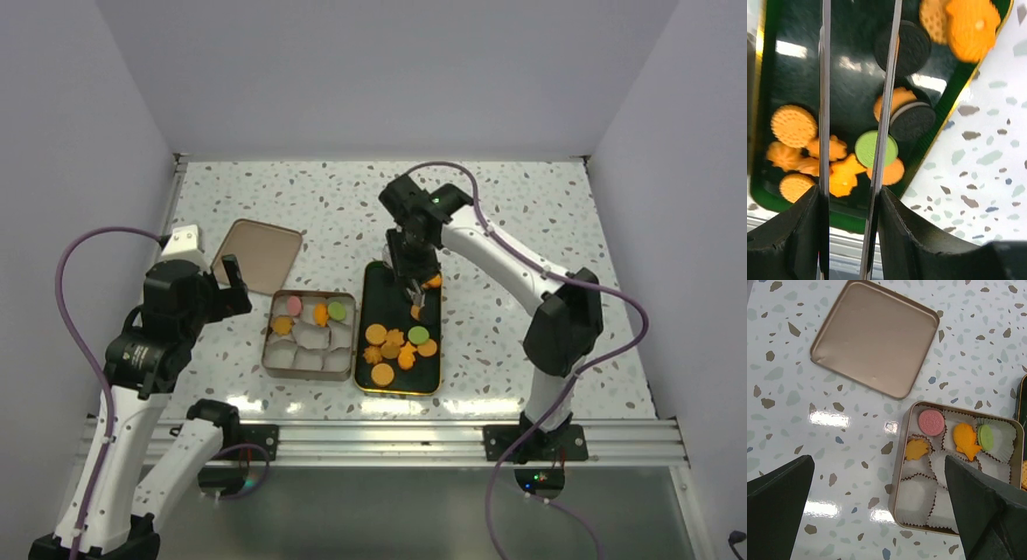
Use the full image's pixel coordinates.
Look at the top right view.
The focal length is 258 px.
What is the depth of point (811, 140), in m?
0.27
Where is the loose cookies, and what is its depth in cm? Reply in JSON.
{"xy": [793, 126], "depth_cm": 27.0}
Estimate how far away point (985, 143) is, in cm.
27.9
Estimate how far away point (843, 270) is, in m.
0.45
